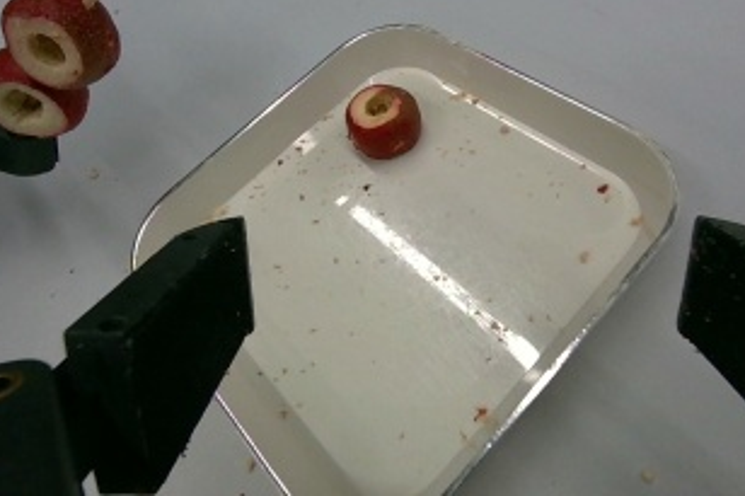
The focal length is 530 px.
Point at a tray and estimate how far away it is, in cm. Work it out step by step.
Location: (448, 257)
Edges: (235, 424), (539, 82)
Apparent span = √((539 - 235)² + (424 - 82)²) = 458 px
Physical span ≈ 15.0 cm
Depth = focal length × physical span / apparent span = 530 × 15.0 / 458 = 17.4 cm
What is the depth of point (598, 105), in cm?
20.2
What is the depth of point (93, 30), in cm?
15.2
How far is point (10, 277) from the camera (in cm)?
22.4
